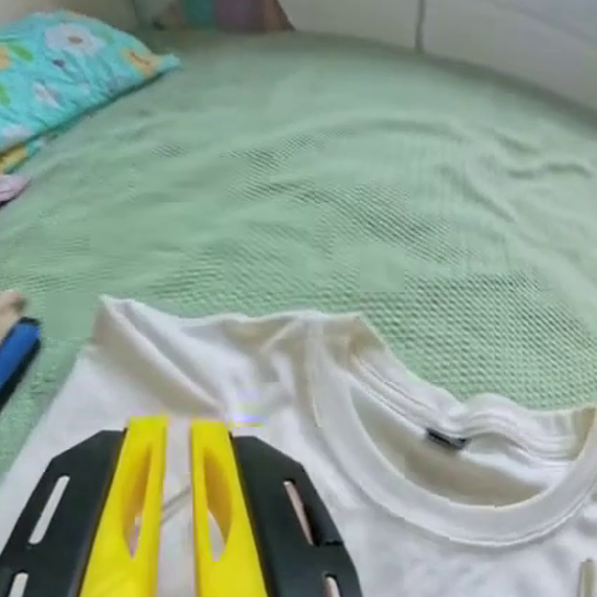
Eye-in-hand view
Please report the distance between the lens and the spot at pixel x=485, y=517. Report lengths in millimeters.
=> 175 mm
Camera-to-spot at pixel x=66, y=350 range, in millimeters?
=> 243 mm
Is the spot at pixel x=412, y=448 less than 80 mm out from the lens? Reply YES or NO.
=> NO
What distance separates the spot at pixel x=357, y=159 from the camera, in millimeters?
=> 430 mm
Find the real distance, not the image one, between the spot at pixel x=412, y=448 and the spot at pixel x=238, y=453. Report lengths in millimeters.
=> 132 mm
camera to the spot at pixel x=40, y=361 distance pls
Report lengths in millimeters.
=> 236 mm
